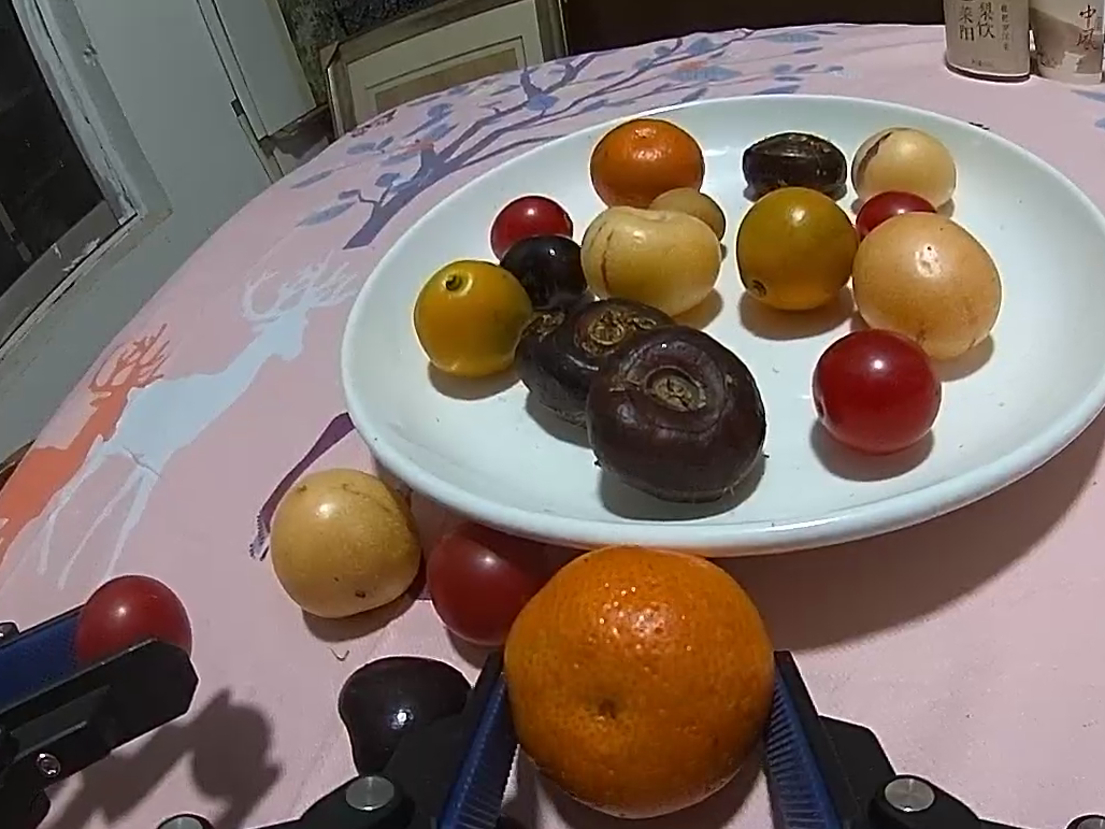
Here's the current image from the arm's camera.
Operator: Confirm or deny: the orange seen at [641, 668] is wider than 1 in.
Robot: yep
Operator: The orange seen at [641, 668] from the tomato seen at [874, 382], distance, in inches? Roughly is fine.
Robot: 3 in
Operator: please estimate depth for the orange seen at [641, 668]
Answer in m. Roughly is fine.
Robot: 0.10 m
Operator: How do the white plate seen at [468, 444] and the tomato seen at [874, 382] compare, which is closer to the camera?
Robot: the tomato
